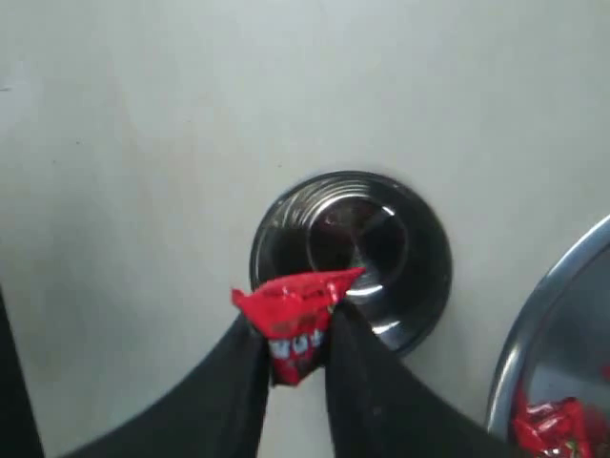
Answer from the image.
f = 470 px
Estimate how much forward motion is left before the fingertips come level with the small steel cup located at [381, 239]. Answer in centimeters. 10.1 centimeters
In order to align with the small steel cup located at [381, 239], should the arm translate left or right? right
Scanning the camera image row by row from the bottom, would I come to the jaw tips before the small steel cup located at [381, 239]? yes
